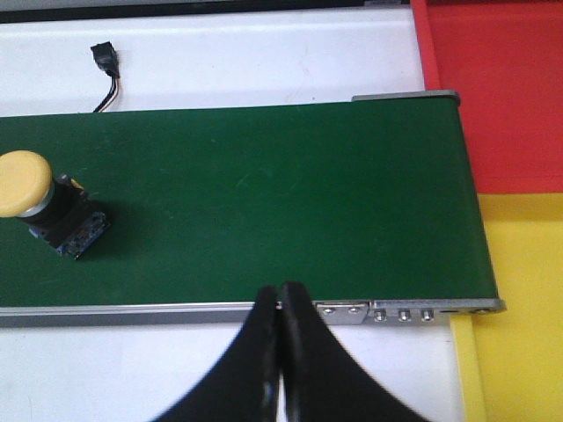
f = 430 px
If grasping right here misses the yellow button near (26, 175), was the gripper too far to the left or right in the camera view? right
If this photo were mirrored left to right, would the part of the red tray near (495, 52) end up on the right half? no
